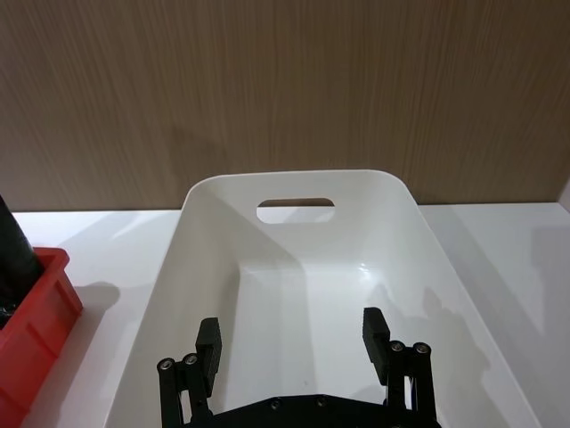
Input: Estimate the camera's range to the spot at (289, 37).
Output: 36.5cm.
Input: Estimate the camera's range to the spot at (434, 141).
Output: 43.4cm.
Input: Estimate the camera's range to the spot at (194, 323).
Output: 28.7cm.
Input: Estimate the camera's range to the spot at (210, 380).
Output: 14.2cm.
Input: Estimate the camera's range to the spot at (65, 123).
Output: 42.7cm.
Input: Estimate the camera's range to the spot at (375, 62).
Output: 37.9cm.
